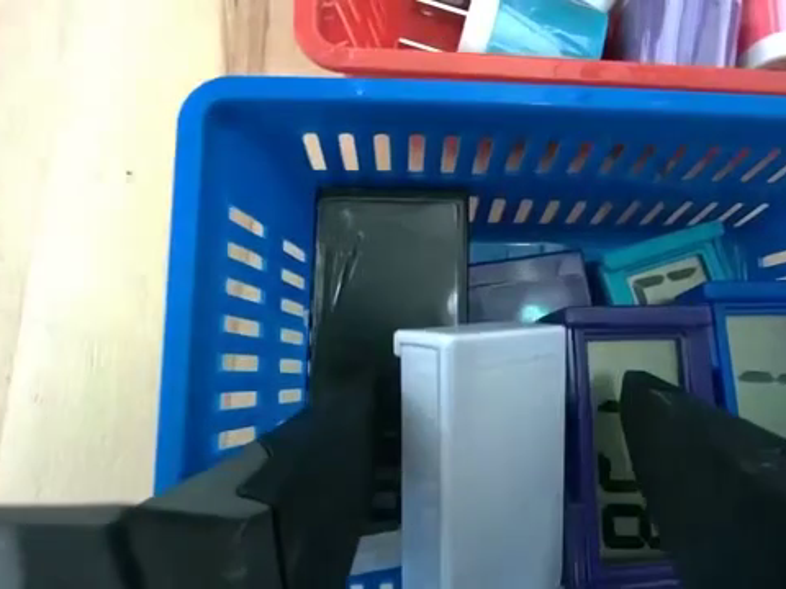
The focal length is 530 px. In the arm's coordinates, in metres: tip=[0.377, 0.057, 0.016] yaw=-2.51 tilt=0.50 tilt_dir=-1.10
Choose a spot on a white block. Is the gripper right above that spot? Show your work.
White block: pixel (495, 509)
Where the gripper would land: (504, 391)
Offset right in the picture ≈ -0.005 m
Offset up in the picture ≈ -0.020 m
Picture right, in the arm's axes = (cos(yaw), sin(yaw)) = (cos(-2.51), sin(-2.51)) = (-0.807, -0.590)
Picture up, in the arm's axes = (-sin(yaw), cos(yaw)) = (0.590, -0.807)
Move = offset right × picture right + offset up × picture up = -0.005 × (-0.807, -0.590) + (-0.020) × (0.590, -0.807) = (-0.008, 0.019) m
New position = tip + move = (0.377, 0.057) + (-0.008, 0.019) = (0.369, 0.076) m
Length of the move = √((-0.008)² + 0.019²) = 0.021 m
Lined up (within 0.02 m)? 0.021 ≥ 0.02, so no
